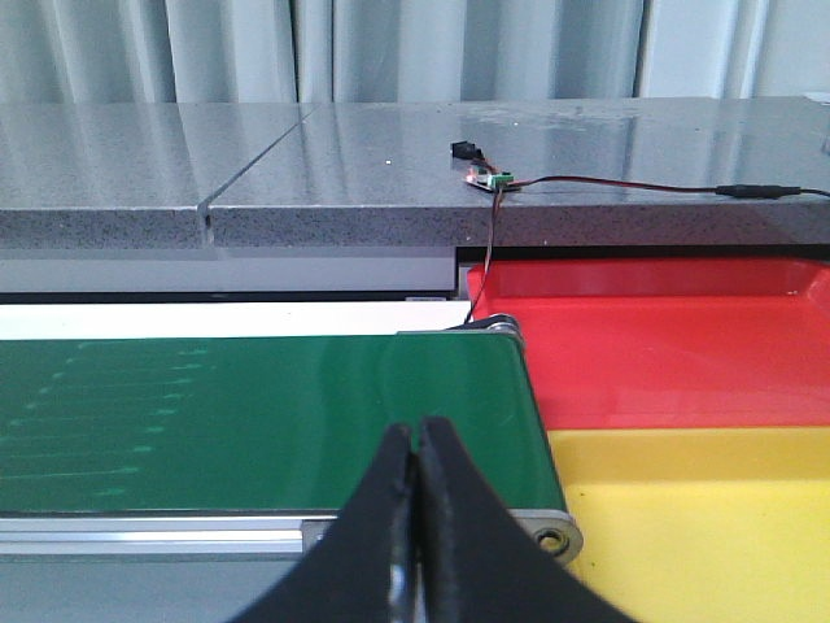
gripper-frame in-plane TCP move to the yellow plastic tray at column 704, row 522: right 15.3 cm and down 16.4 cm
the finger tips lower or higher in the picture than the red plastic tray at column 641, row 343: lower
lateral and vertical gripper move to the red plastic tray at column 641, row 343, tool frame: right 18.2 cm and down 14.8 cm
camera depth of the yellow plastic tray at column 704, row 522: 34.5 cm
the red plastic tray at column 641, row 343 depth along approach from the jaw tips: 38.0 cm
